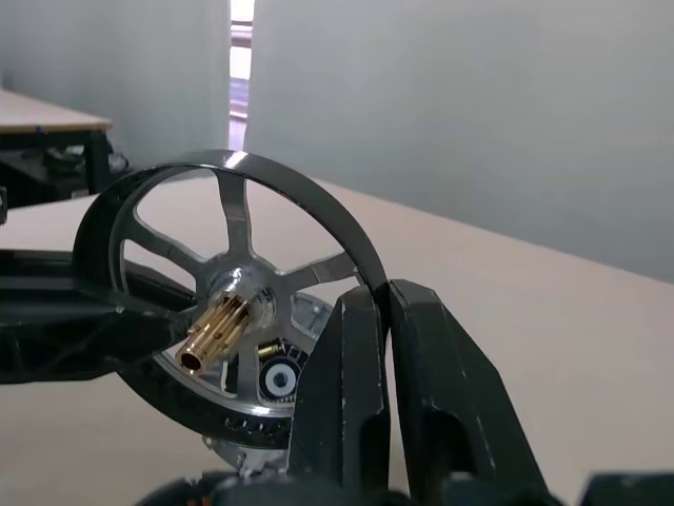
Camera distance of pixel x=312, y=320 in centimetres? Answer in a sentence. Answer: The depth of pixel x=312, y=320 is 12.1 centimeters.
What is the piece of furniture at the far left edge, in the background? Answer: It is a table or workbench with a light top and a dark frame.
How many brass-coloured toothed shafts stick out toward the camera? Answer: Just one.
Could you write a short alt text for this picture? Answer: Black gripper jaws at a spoked metal wheel with a golden shaft, above a pale tabletop.
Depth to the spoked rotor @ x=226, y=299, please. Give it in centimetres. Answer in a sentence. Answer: The depth of the spoked rotor @ x=226, y=299 is 11.7 centimeters.
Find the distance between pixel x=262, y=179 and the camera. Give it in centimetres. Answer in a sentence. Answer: The distance from the camera to pixel x=262, y=179 is 9.1 centimeters.
